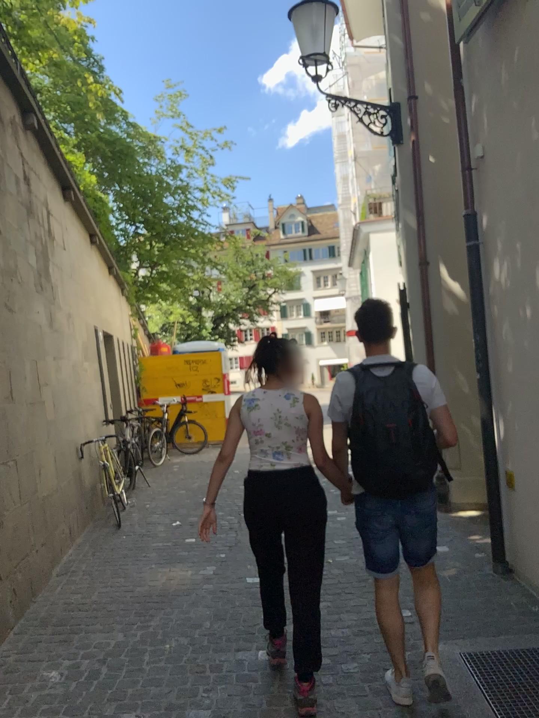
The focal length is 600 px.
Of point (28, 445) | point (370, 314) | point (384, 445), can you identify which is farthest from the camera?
point (28, 445)

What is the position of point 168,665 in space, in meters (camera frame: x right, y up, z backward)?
(-0.52, -1.58, -3.10)

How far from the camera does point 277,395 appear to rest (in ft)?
9.20

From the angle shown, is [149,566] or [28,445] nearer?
[28,445]

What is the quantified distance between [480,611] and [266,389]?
201cm

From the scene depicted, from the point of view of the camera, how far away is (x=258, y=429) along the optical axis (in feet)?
9.06

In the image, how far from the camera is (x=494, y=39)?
12.3ft

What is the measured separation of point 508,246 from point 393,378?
187cm

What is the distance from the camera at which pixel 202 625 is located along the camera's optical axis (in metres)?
3.62

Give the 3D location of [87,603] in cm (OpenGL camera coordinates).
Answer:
(-126, -169, -414)

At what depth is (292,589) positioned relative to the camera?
107 inches

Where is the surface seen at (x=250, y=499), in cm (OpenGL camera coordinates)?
(-10, -66, -281)

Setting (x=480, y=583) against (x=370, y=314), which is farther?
(x=480, y=583)

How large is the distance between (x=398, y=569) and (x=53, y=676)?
1838 millimetres

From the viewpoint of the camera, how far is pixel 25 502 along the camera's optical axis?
4.20m

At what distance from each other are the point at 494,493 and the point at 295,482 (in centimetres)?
219

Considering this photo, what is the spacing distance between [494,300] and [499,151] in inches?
38.0

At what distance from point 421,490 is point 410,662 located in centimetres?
86

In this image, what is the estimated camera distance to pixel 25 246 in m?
4.95

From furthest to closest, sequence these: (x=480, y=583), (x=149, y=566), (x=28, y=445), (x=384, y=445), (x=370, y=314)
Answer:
(x=149, y=566), (x=28, y=445), (x=480, y=583), (x=370, y=314), (x=384, y=445)

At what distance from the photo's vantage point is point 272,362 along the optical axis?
283 centimetres

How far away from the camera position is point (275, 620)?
3.00 m
